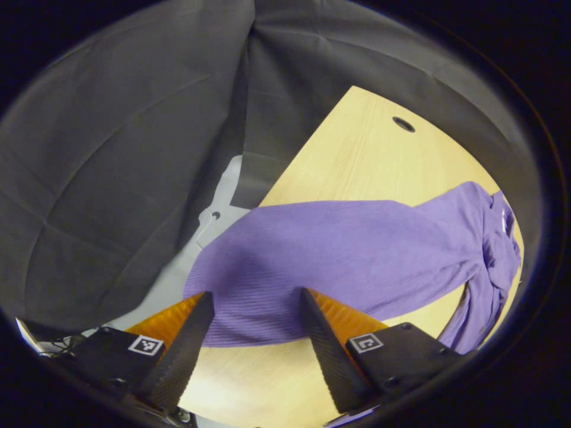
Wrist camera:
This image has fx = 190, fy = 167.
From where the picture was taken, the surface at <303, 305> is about 5.4 in away.
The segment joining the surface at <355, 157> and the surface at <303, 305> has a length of 9.0 in.
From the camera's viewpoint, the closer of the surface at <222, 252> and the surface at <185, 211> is the surface at <222, 252>.
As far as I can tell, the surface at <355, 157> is 10.0 in from the camera.
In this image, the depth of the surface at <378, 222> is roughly 7.5 in.
